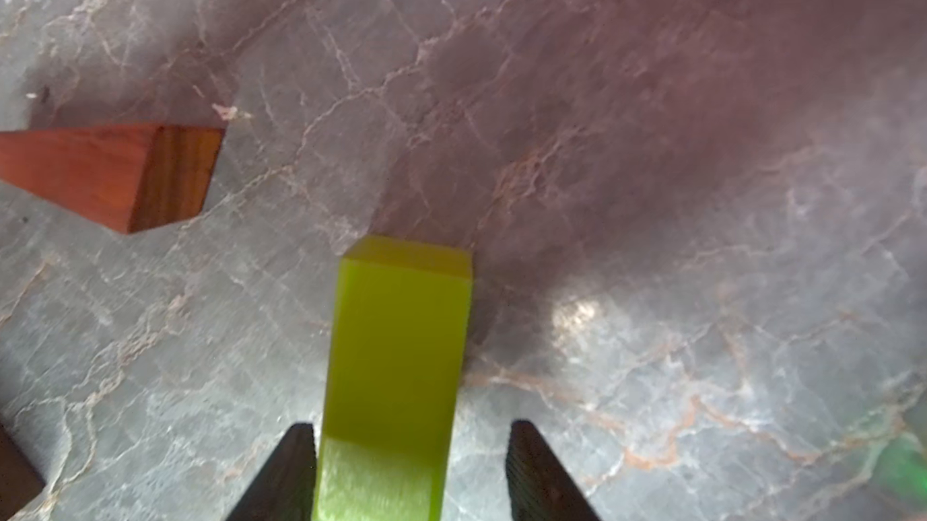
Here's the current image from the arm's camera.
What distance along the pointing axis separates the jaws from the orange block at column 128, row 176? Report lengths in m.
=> ~0.032 m.
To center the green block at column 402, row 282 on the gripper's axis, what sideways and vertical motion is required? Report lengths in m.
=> Left by 0.002 m; up by 0.027 m.
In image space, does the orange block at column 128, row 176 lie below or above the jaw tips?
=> Above.
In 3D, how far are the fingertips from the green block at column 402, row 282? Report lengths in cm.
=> ~3.3 cm.
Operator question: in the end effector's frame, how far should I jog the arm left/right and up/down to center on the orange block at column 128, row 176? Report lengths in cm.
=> Left by 6.5 cm; up by 4.5 cm.
